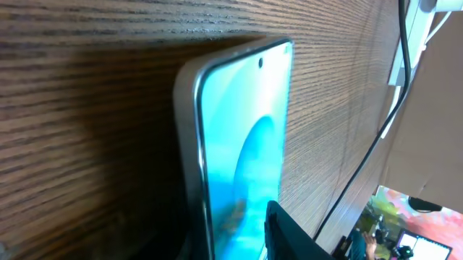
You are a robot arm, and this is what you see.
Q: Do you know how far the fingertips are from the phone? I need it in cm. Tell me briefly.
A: Distance from the fingertips to the phone: 5.4cm.
